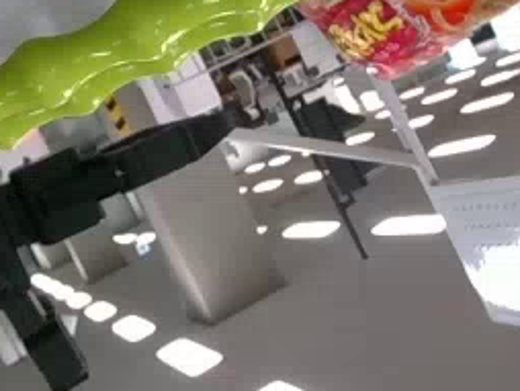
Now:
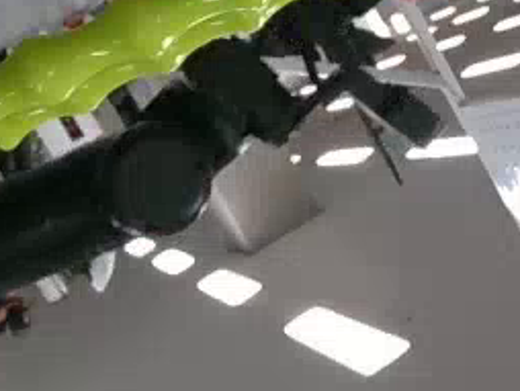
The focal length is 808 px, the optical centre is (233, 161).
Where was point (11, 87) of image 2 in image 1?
moved
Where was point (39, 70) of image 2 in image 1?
moved
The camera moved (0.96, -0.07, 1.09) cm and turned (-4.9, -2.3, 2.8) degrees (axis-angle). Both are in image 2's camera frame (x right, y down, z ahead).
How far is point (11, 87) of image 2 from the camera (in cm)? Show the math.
Same point in image 1: it moved, so can't triangulate
Estimated depth ≈ 16.5 cm
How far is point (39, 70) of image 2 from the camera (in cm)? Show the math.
Same point in image 1: it moved, so can't triangulate
Estimated depth ≈ 16.4 cm
